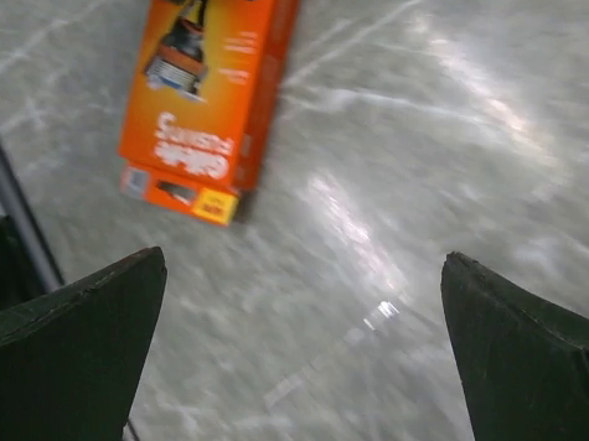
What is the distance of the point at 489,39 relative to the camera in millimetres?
242

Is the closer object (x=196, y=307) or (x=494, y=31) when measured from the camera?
(x=494, y=31)

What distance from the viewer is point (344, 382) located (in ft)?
0.913

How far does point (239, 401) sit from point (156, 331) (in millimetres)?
81

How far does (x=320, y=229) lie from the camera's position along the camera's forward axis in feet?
0.942

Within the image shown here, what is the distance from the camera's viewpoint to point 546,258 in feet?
0.748

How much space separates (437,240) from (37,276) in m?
0.332

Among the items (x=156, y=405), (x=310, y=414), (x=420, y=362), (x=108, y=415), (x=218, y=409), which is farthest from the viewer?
(x=156, y=405)

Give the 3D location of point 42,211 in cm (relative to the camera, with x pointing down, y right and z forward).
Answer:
(-0.8, -21.0, 41.5)

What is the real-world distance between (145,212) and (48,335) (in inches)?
10.86

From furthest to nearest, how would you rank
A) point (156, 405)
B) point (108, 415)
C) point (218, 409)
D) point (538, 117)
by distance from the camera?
point (156, 405)
point (218, 409)
point (538, 117)
point (108, 415)

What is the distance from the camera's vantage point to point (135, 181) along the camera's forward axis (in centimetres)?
33.8

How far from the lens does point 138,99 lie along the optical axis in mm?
328

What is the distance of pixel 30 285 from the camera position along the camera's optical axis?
16.40 inches

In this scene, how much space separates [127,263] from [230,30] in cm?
20.6

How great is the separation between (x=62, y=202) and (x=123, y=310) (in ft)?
1.048

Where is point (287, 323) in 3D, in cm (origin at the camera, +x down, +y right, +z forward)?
(6.2, -0.4, 29.7)

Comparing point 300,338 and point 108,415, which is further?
point 300,338

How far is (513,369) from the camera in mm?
92

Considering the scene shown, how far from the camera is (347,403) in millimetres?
277

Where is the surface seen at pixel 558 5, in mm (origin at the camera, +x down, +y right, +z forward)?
(-105, 128, 226)

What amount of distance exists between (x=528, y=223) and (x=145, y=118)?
0.795 ft
